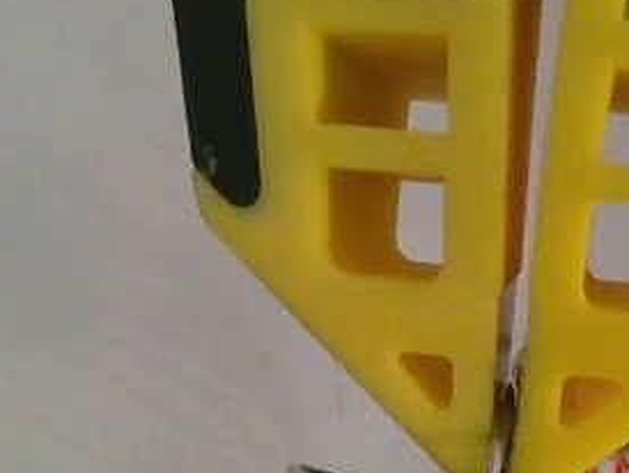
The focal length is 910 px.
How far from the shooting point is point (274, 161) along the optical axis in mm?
74

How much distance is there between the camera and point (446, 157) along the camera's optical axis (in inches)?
2.76

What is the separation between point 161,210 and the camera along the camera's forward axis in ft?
1.064

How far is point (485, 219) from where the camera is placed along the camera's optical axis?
7.1cm

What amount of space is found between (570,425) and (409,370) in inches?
0.59

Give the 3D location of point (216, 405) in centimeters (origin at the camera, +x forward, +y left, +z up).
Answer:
(28.6, 2.9, -5.2)

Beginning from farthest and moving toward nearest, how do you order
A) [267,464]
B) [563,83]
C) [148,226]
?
[148,226]
[267,464]
[563,83]

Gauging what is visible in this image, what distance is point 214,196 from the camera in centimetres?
7.7

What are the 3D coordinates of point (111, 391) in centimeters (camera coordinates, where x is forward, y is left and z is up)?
(29.6, 6.3, -4.9)

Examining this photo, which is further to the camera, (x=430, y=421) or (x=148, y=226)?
(x=148, y=226)

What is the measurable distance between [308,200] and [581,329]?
2.5 centimetres

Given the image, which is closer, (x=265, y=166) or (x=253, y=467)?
(x=265, y=166)

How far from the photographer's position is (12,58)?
0.371m

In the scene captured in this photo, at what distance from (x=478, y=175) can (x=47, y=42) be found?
0.330 meters

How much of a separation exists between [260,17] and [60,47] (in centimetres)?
31.7

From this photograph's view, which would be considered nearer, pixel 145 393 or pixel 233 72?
pixel 233 72

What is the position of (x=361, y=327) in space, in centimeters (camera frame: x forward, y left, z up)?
(7.8, -0.4, -0.8)

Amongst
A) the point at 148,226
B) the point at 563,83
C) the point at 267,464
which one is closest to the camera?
the point at 563,83

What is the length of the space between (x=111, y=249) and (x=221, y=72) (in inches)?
10.09

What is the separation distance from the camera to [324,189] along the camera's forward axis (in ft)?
0.244

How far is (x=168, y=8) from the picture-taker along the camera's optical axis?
368mm

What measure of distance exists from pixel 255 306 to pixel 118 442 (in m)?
0.059

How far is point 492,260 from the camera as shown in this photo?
0.072 m
